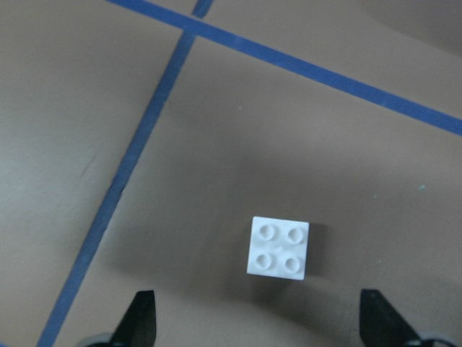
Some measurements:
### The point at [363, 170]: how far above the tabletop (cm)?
0.0

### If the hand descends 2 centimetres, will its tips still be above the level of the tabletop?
yes

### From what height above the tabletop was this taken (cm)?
21.0

